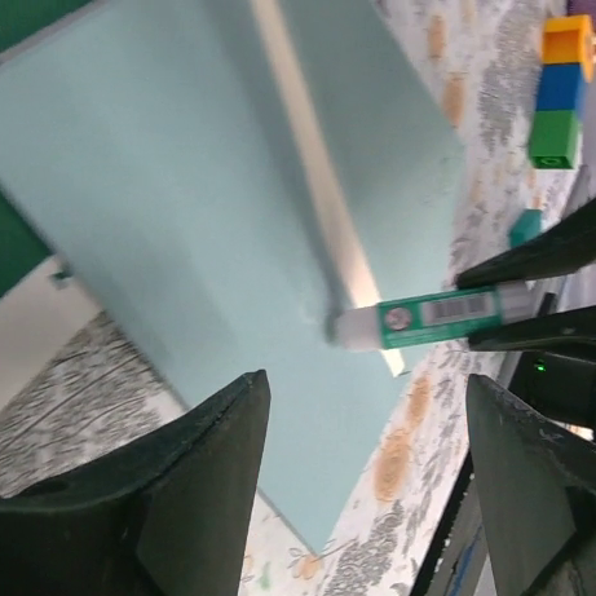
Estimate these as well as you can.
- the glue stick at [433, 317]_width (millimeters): 18
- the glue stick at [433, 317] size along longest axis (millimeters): 77
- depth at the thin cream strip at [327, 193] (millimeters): 216
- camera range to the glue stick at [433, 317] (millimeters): 214
